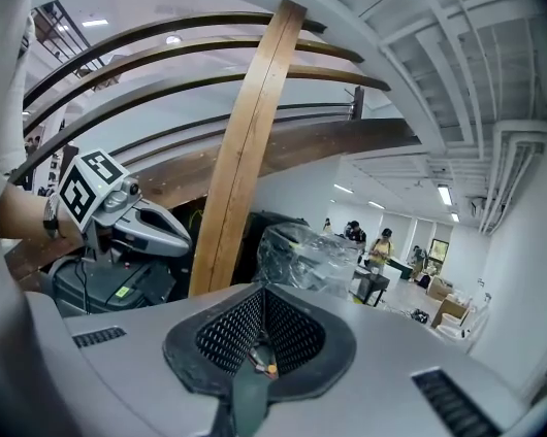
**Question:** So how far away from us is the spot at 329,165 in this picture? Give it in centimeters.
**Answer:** about 244.4 centimeters

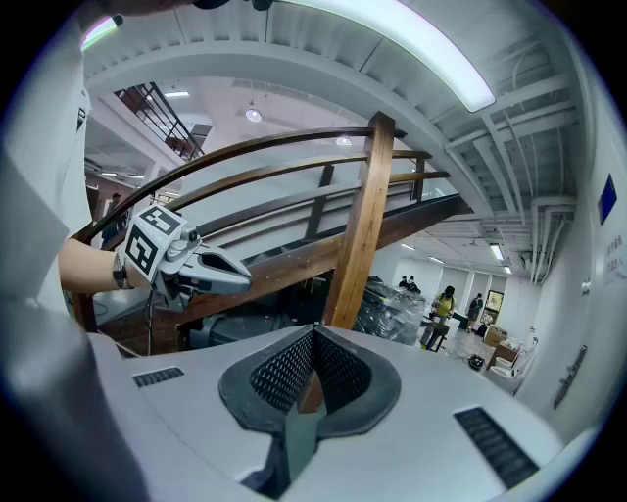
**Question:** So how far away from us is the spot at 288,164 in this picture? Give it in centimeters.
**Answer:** about 71.6 centimeters

